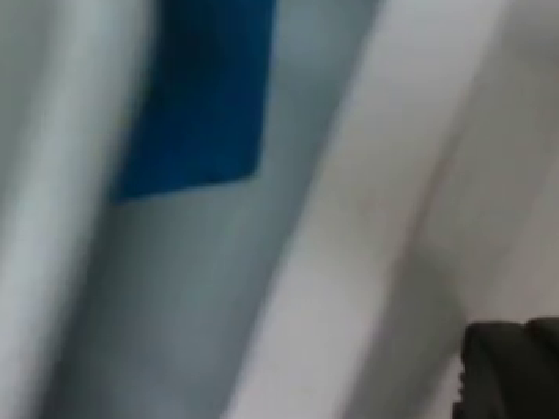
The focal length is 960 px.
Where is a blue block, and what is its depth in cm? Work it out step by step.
Location: (208, 46)
Edge pixels: (156, 47), (269, 71)
Size in pixels = sqrt((269 - 156)**2 + (71 - 47)**2) = 116 px
True size ~ 2.2 cm
Distance = focal length * true size / size in pixels = 960 * 2.2 / 116 = 18.2 cm
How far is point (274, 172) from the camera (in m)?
0.180
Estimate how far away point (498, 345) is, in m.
0.108
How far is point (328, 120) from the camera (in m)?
0.174
